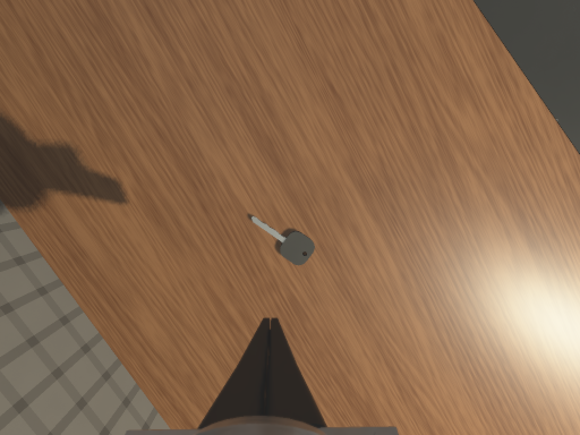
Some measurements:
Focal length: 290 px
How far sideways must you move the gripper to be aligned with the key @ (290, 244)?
Maybe 1.1 centimeters right.

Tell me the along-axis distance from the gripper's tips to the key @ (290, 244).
9.5 centimeters forward.

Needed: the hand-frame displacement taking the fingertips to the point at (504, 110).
18.0 centimeters right, 9.8 centimeters up and 12.6 centimeters forward to get there.

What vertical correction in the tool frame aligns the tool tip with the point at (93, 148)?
Nudge it 6.9 centimeters up.

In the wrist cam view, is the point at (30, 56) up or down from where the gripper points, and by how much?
Looks like 13.6 centimeters up.

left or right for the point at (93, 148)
The point at (93, 148)? left.

